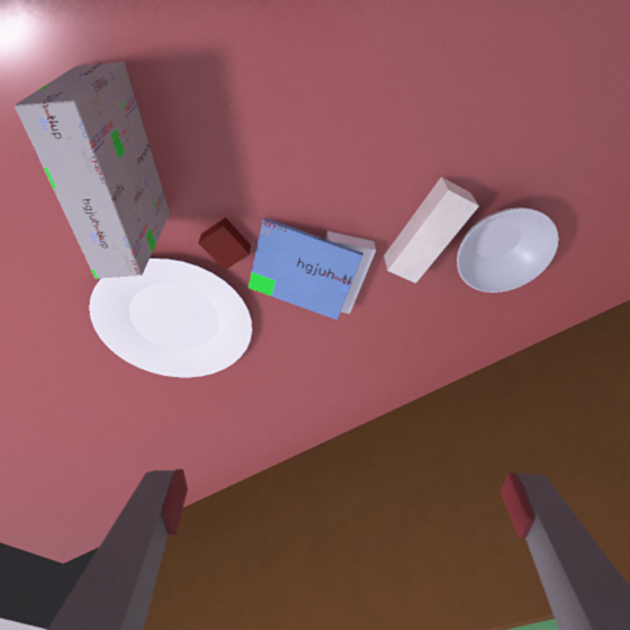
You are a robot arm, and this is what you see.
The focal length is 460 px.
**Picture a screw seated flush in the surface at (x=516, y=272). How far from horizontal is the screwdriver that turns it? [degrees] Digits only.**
40

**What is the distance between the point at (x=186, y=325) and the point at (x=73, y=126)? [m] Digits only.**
0.282

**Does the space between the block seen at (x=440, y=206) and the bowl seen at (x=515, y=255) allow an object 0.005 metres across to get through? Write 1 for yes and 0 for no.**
1

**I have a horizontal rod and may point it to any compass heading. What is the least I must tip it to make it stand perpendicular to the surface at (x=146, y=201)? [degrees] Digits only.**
0

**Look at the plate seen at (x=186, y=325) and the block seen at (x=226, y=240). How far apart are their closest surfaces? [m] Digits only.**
0.014

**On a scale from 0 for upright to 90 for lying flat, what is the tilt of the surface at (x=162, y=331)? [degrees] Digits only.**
90

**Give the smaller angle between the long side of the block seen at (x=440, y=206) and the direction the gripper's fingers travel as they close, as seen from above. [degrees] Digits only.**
63

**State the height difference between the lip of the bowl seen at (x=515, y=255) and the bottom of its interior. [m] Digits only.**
0.028

